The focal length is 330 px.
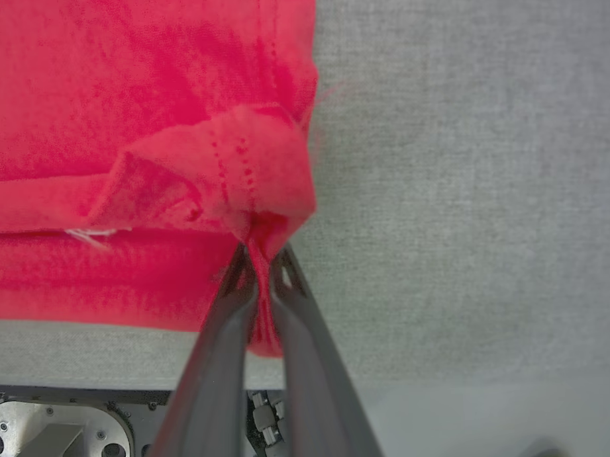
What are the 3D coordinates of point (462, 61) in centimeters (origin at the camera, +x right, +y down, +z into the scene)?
(5.5, -5.9, 12.0)

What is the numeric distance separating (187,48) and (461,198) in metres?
0.112

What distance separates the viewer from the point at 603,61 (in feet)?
0.420

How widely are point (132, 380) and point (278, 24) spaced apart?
0.502 feet

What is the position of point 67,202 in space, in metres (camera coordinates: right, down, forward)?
(-0.084, -0.010, 0.104)

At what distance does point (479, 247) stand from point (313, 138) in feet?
0.253

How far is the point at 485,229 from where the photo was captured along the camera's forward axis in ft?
0.437

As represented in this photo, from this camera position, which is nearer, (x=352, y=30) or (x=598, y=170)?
(x=352, y=30)

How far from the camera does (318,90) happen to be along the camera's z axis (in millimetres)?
115

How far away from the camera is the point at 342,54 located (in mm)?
114

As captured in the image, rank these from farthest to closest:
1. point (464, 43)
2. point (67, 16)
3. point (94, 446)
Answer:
1. point (94, 446)
2. point (464, 43)
3. point (67, 16)

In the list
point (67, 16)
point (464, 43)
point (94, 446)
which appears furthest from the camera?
point (94, 446)

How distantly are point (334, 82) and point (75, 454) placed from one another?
0.425 meters

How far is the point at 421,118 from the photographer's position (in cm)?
12.2

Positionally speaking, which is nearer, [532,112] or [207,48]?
[207,48]

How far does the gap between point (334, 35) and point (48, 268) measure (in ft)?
0.450

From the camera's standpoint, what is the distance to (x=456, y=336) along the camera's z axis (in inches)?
5.66

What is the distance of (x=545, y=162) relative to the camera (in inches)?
5.16

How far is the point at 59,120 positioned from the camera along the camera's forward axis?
0.105 m

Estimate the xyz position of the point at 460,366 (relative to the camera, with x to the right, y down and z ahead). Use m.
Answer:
(0.066, 0.059, 0.148)

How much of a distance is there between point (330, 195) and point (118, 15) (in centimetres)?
9.6

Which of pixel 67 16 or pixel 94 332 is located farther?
pixel 94 332

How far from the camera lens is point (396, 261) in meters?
0.132
